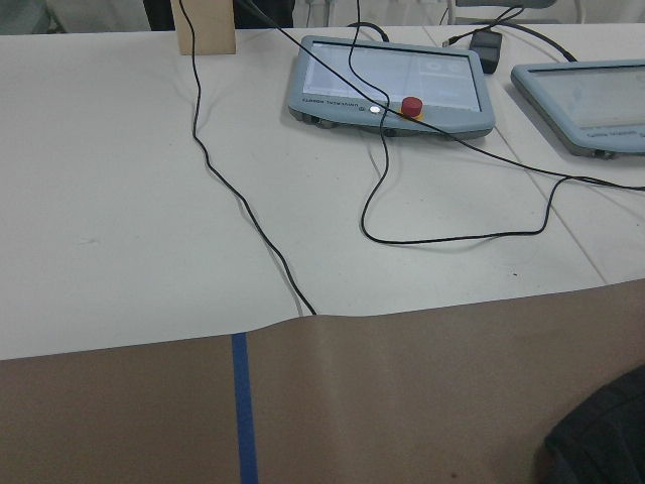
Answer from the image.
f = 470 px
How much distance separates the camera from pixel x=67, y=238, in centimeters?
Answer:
48.6 cm
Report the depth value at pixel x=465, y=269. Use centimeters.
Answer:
50.0 cm
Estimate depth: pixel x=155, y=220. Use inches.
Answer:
20.2 in
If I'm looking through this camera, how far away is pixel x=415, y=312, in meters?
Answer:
0.331 m
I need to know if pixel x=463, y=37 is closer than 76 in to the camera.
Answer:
yes
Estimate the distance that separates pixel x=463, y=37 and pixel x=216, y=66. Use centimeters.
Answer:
44.2 cm
